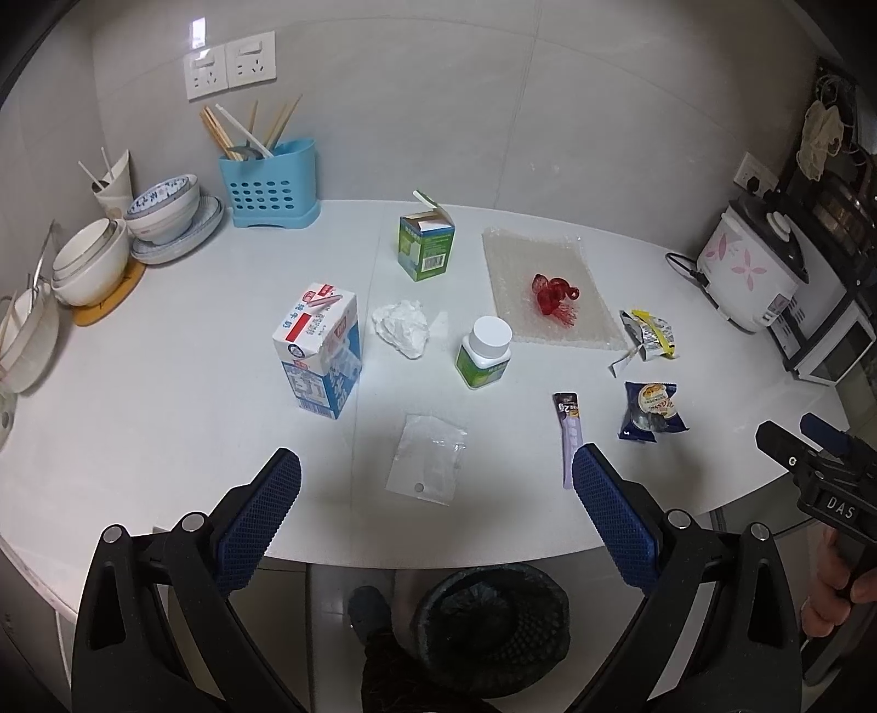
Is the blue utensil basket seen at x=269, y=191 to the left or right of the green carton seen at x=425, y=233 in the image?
left
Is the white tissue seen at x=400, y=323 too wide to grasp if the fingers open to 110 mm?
no
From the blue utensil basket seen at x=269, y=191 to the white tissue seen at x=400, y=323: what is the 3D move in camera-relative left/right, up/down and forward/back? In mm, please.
right 217 mm, down 220 mm, back 76 mm
